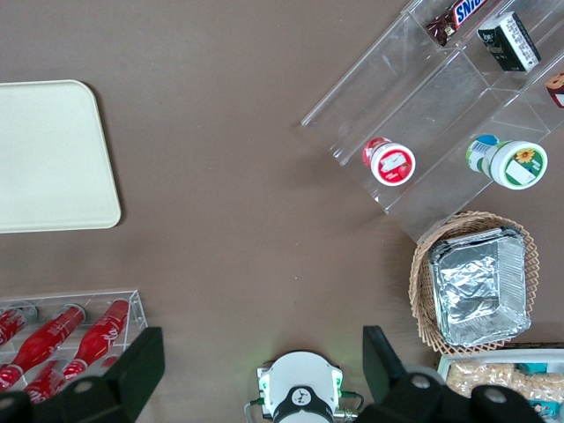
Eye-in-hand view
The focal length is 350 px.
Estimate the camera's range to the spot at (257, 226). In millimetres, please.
Around 649 mm.
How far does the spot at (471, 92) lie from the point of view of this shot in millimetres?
Around 574 mm.
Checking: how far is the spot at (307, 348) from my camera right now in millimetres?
Around 747 mm.
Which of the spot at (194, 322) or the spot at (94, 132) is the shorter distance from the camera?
The spot at (94, 132).
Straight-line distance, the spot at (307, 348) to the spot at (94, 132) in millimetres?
Around 582 mm.
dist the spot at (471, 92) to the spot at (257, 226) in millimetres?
Around 424 mm.
